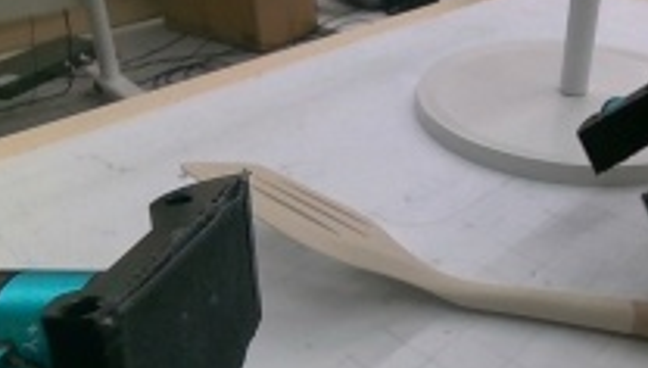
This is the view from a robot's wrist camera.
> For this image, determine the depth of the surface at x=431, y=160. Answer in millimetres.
about 391 mm
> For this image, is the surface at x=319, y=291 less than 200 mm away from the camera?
no
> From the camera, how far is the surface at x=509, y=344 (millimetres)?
about 261 mm
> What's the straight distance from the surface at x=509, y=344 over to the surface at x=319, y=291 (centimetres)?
about 8.6 cm
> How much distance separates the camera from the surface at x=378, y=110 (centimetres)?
about 45.5 cm
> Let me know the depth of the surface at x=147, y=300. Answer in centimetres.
about 7.3 cm
